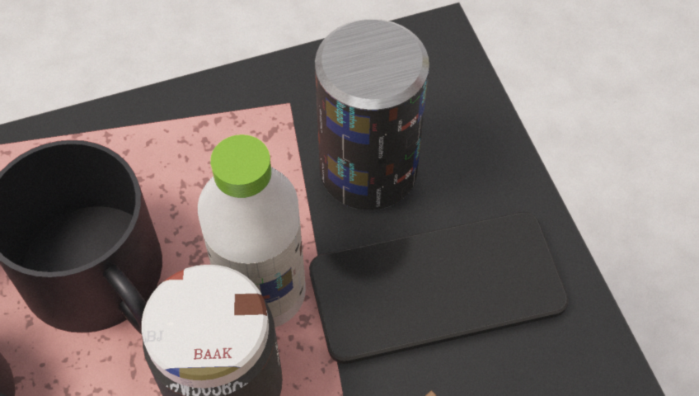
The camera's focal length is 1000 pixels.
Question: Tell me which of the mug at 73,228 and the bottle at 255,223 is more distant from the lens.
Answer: The mug

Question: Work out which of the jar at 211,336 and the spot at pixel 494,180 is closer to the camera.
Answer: The jar at 211,336

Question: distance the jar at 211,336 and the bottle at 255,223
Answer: Approx. 6.2cm

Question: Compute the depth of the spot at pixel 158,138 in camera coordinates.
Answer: Approx. 69.5cm

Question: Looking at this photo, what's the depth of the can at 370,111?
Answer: Approx. 56.5cm

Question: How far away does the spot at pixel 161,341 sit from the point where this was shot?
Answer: Approx. 51.3cm

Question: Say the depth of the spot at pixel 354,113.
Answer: Approx. 57.0cm

